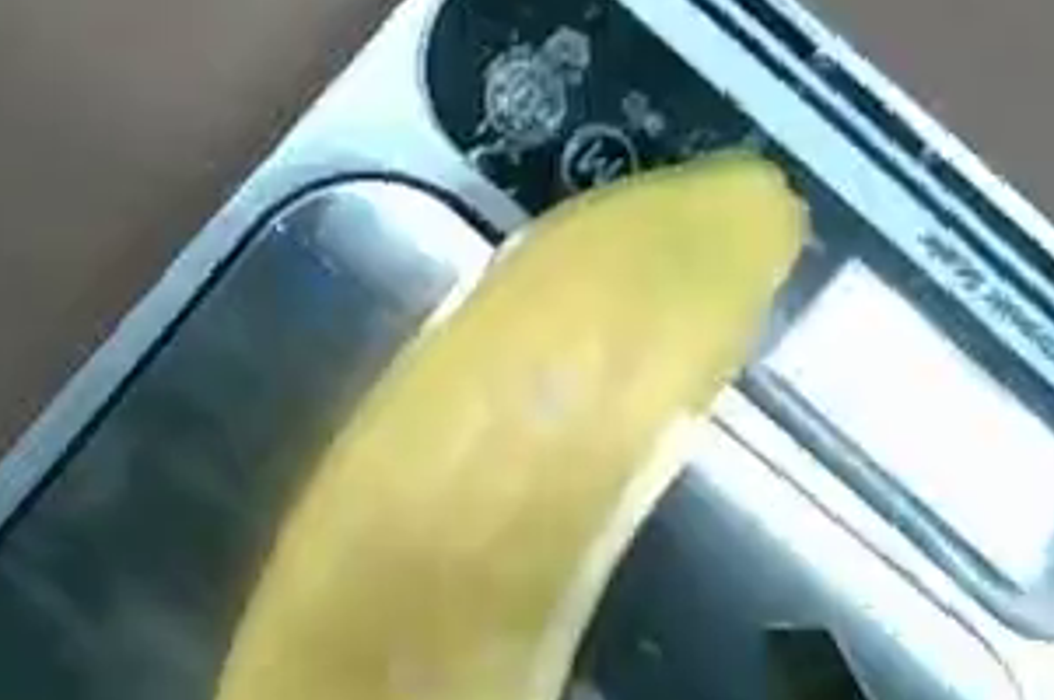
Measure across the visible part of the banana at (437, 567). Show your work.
Actual span ≈ 3.7 cm
Opposite edges: (293, 512), (584, 623)
Span in pixels = sqrt((584 - 293)^2 + (623 - 512)^2) = 311 px
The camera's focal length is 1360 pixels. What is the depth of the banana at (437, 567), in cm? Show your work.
Distance from the camera = focal length * actual span / span in pixels = 1360 * 3.7 / 311 = 16.2 cm
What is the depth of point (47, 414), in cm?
18.9
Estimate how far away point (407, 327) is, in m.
0.190
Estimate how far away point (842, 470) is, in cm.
19.8
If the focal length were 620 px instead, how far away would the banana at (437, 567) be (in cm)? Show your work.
Distance from the camera = focal length * actual span / span in pixels = 620 * 3.7 / 311 = 7.4 cm
